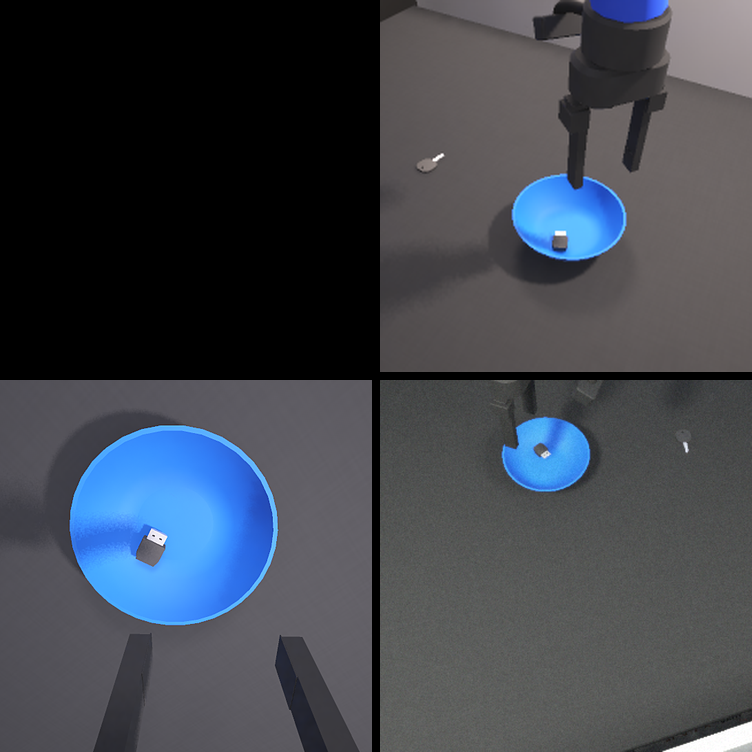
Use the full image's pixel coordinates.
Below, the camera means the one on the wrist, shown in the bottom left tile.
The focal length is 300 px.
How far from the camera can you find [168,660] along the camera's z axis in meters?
0.302

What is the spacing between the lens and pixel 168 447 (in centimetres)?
20.1

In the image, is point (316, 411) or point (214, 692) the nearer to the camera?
point (316, 411)

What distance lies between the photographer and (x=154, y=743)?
351 mm

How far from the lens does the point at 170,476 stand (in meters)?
0.226

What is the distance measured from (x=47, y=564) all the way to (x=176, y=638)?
13.6cm

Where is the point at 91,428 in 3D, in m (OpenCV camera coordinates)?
(-0.069, -0.100, 0.217)

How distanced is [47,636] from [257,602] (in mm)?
205

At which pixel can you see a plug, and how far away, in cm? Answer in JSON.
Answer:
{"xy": [151, 547], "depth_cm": 23.7}

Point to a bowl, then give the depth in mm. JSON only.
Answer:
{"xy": [183, 506], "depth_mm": 236}

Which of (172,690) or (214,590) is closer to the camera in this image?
(214,590)

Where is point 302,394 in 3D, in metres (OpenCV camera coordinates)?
(0.081, -0.119, 0.209)

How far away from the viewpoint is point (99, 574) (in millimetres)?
229

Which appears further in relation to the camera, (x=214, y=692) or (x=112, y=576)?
(x=214, y=692)

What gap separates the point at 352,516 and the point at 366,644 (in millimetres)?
134

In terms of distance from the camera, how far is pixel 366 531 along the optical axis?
24.9 cm

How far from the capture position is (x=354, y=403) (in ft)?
0.693

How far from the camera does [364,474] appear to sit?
0.230m
